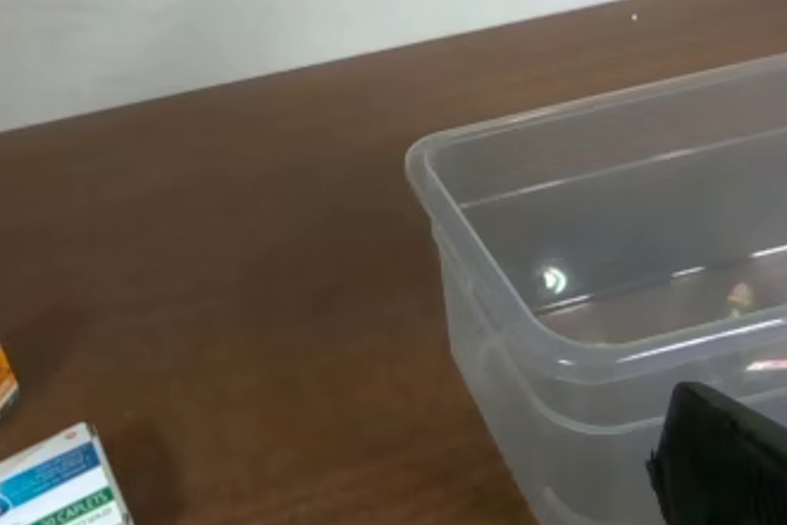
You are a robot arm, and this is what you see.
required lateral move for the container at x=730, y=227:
Right
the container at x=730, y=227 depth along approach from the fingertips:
22.5 cm
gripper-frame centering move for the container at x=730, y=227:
Right by 19.7 cm, then down by 10.9 cm
